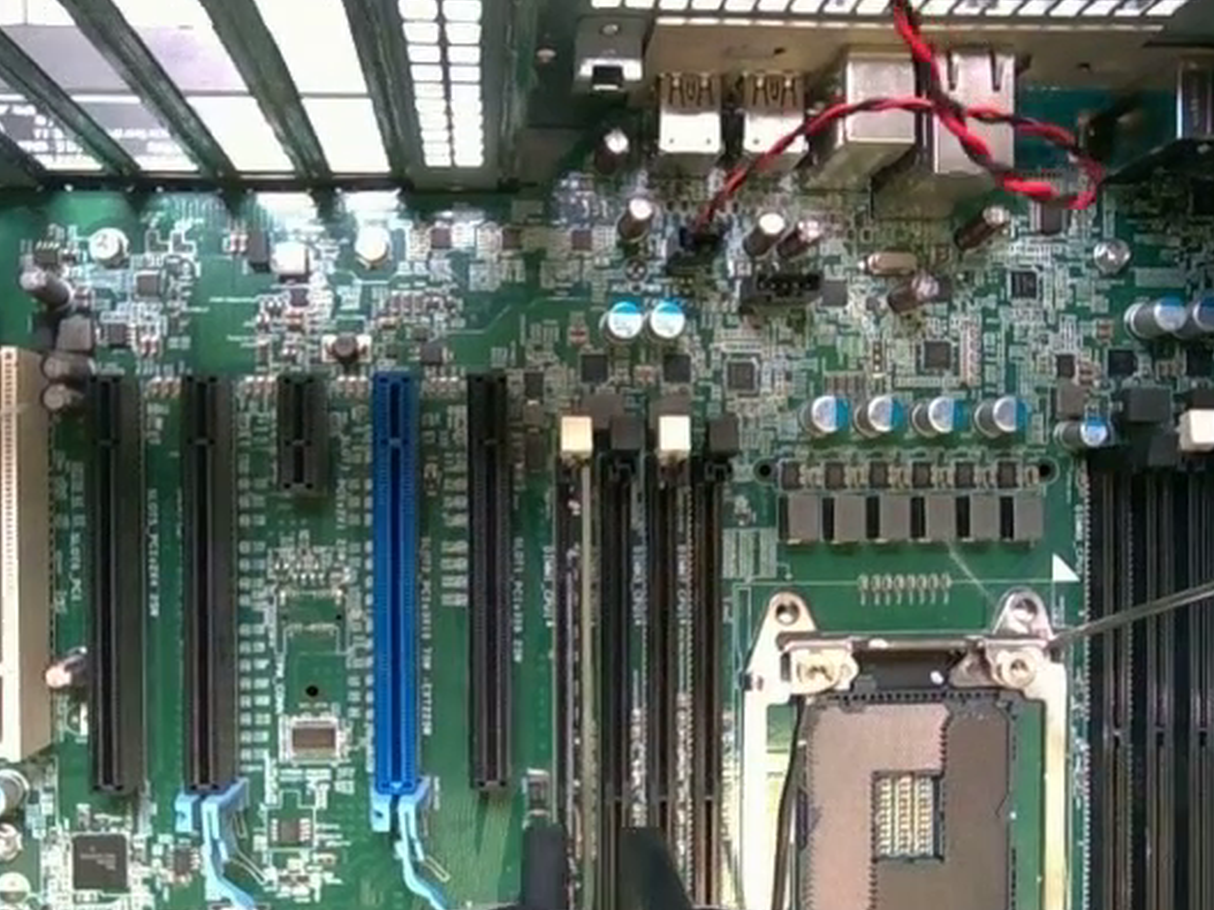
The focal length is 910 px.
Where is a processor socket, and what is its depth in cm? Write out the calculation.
Location: (906, 793)
Edges: (802, 816), (1007, 816)
Size in pixels = 1007 - 802 = 205 px
Real size: about 4.9 cm
Distance from the camera = focal length * real size / size in pixels = 910 * 4.9 / 205 = 21.8 cm
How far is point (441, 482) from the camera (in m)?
0.20
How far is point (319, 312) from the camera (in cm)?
20.3
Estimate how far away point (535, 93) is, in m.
0.19
